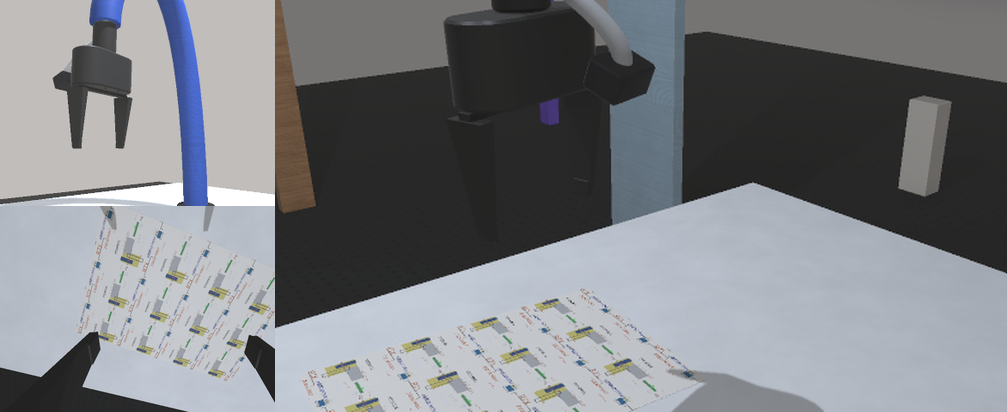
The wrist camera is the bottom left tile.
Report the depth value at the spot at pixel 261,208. Roughly 21.3 centimeters.
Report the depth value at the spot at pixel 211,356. Roughly 30.6 centimeters.
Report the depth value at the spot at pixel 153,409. Roughly 129.3 centimeters.
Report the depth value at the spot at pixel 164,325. Roughly 29.4 centimeters.
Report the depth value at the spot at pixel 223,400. Roughly 34.2 centimeters.
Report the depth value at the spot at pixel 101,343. Roughly 32.3 centimeters.
